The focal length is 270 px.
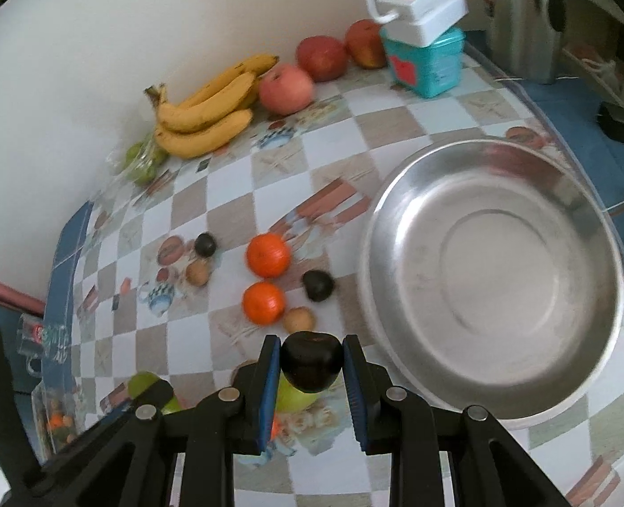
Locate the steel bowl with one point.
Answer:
(492, 407)

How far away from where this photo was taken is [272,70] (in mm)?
302

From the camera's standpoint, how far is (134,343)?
28.8cm

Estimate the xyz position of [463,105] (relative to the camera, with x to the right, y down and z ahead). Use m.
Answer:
(0.180, -0.181, 0.256)

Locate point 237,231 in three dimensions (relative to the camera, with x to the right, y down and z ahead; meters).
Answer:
(-0.080, -0.025, 0.288)

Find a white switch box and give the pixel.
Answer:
[421, 10]

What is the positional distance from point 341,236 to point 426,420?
194 millimetres

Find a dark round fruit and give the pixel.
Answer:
(310,365)

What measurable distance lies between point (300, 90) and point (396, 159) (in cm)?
15.4

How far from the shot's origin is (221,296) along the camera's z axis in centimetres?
26.6

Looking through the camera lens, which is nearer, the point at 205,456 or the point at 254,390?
the point at 205,456

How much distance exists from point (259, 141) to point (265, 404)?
0.33 m

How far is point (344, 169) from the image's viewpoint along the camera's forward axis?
27.0 centimetres

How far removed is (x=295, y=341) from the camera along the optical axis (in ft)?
0.37

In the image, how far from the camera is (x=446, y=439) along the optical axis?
0.06 m

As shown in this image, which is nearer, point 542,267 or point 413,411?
point 413,411

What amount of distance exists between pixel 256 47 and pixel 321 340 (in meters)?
0.46

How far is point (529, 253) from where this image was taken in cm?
17.9

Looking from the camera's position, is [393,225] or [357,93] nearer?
[393,225]

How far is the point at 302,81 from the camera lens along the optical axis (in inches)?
11.65
